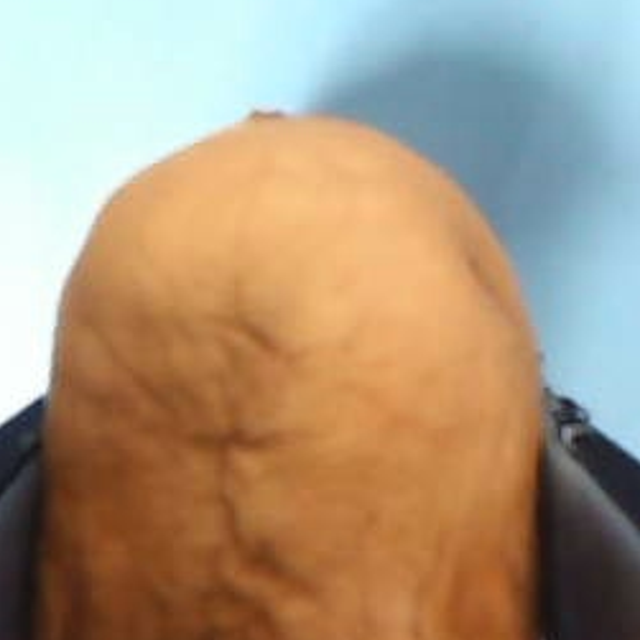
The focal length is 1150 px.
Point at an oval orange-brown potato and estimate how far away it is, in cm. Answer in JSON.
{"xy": [294, 427], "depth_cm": 9.3}
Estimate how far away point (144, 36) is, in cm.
16.2
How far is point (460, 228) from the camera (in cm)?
10.7
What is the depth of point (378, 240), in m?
0.100
